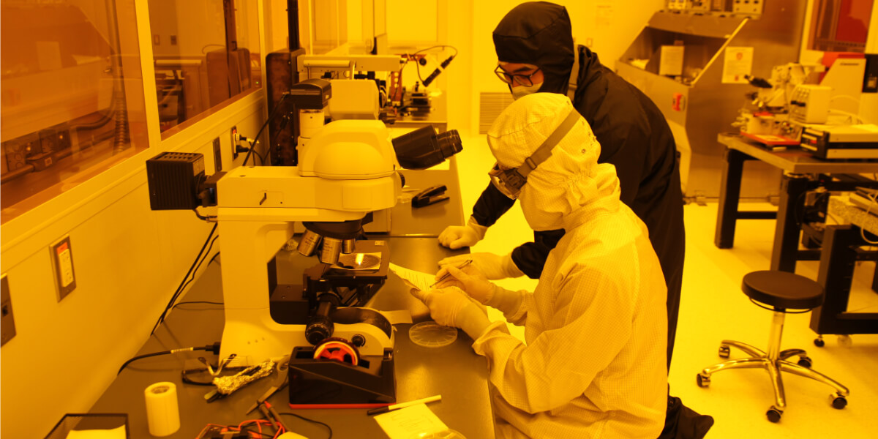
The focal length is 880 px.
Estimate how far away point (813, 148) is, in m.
3.55
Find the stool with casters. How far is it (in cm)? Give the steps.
Position in the image: (775, 358)
Opposite edges: (777, 272), (778, 420)
Size in pixels = sqrt((778 - 777)^2 + (420 - 272)^2) = 148 px
Actual size: about 46.1 cm
Distance from the camera = focal length * actual size / size in pixels = 880 * 46.1 / 148 = 274.1 cm
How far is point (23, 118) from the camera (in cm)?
145.0
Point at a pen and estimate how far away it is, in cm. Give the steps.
Position in the image: (403, 404)
Opposite edges: (366, 413), (440, 396)
Size in pixels = sqrt((440 - 366)^2 + (413 - 396)^2) = 76 px
Actual size: about 12.9 cm
Distance from the camera = focal length * actual size / size in pixels = 880 * 12.9 / 76 = 149.4 cm
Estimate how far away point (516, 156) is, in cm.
159.9
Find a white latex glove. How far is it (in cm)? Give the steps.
Position in the image: (486, 264)
Opposite edges: (439, 260), (523, 273)
Size in pixels = sqrt((523 - 439)^2 + (273 - 260)^2) = 85 px
Actual size: about 20.8 cm
Distance from the camera = focal length * actual size / size in pixels = 880 * 20.8 / 85 = 215.3 cm
